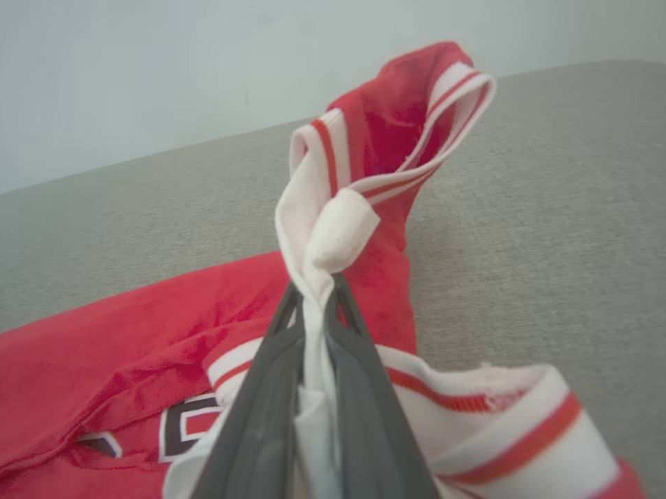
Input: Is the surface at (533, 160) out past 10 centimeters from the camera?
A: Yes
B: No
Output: A
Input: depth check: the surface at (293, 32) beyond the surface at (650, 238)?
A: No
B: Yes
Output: B
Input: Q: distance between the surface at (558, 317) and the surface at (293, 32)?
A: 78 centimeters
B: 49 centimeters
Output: B
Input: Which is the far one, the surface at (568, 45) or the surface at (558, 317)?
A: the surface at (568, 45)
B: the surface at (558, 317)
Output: A
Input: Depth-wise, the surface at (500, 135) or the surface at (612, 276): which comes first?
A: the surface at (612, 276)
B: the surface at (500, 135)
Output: A
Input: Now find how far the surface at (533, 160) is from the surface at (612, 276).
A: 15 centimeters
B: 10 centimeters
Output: B
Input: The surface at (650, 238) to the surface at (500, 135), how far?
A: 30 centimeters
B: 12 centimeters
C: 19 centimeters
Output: B
